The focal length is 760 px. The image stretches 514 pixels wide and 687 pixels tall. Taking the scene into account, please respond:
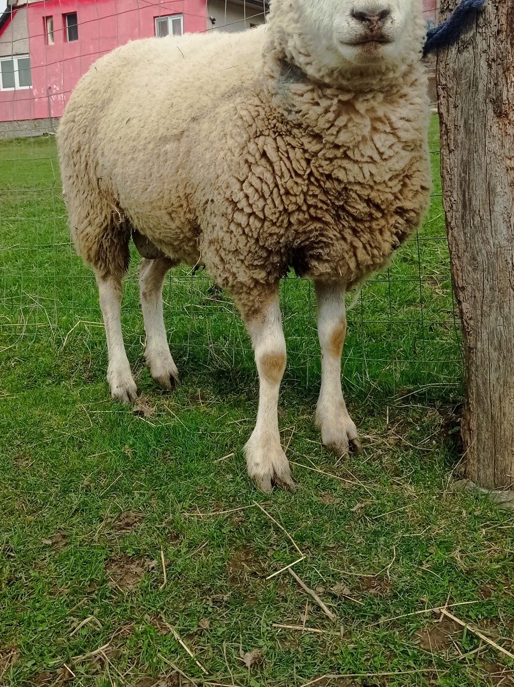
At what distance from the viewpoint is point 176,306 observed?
5230 millimetres

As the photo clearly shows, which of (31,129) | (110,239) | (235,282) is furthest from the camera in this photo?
(31,129)

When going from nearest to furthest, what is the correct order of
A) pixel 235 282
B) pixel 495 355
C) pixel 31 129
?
pixel 495 355, pixel 235 282, pixel 31 129

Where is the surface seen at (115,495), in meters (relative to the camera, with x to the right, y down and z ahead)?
(-0.54, 0.58, 2.92)

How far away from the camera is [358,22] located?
239cm

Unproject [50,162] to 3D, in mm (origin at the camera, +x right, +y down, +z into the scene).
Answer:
(-2062, -1817, 7549)

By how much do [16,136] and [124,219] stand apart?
389cm

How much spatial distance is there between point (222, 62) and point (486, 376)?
5.82ft

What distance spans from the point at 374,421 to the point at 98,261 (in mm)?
1793

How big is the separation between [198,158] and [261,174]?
1.31 ft

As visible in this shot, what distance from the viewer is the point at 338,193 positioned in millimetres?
2844

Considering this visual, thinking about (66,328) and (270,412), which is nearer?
(270,412)

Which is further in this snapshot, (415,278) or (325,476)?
(415,278)

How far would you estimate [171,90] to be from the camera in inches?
136

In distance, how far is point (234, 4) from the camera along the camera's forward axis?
5.47 metres

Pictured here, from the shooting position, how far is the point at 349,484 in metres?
2.91

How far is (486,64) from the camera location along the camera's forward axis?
2.43m

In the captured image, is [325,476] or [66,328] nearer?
[325,476]

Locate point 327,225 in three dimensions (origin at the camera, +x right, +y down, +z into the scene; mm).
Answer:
(272, -457, 2903)

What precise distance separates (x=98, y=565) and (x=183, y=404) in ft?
4.72

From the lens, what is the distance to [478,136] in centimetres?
250

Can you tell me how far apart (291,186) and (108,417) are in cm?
152

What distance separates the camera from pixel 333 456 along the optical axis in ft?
10.4
